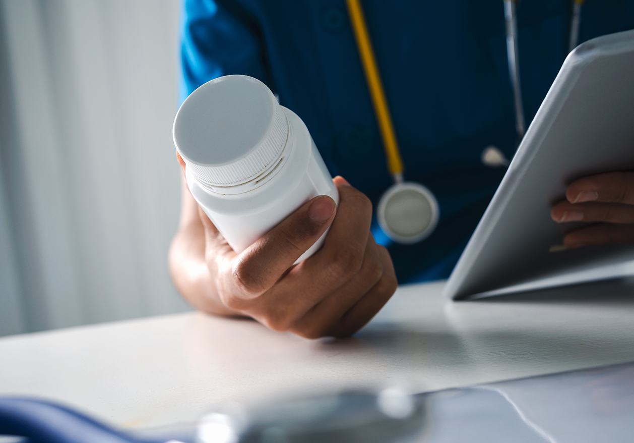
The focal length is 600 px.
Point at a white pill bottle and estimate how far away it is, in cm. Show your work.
Location: (247, 158)
Endpoints: (201, 86), (308, 256)
Size in pixels = sqrt((308 - 201)^2 + (256 - 86)^2) = 201 px
Real size: about 8.3 cm
Depth = focal length * real size / size in pixels = 600 * 8.3 / 201 = 24.8 cm
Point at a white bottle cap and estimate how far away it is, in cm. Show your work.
Location: (231, 131)
Endpoints: (185, 163), (275, 100)
Size in pixels = sqrt((275 - 185)^2 + (163 - 100)^2) = 110 px
Real size: about 4.5 cm
Depth = focal length * real size / size in pixels = 600 * 4.5 / 110 = 24.5 cm
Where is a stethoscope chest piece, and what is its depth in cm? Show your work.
Location: (407, 213)
Endpoints: (378, 223), (437, 202)
Size in pixels = sqrt((437 - 378)^2 + (223 - 202)^2) = 63 px
Real size: about 5.3 cm
Depth = focal length * real size / size in pixels = 600 * 5.3 / 63 = 50.5 cm
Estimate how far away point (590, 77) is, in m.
0.232
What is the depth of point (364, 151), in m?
0.581
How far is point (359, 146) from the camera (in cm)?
58.0
